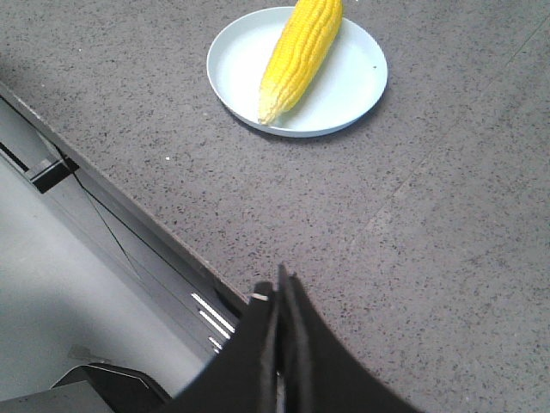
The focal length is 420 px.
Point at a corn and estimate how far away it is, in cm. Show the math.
Position in the image: (312, 27)
Endpoints: (274, 48), (317, 69)
Span in the image = √((317 − 274)² + (69 − 48)²) = 48 px
Physical span ≈ 4.6 cm
Depth = focal length × physical span ÷ span in the image = 420 × 4.6 ÷ 48 = 40.2 cm
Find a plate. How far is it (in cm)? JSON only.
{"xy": [348, 85], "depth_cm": 44.2}
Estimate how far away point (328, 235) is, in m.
0.35
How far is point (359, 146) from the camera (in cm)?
40.4
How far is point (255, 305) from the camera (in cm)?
9.7
